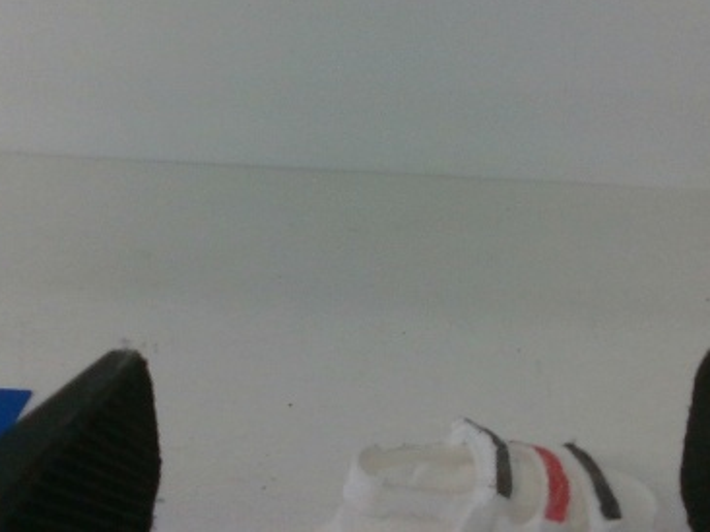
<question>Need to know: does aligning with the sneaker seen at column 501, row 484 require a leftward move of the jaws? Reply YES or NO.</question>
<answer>NO</answer>
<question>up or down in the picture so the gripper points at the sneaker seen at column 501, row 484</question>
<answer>down</answer>
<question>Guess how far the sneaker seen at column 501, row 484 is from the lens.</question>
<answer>287 mm</answer>
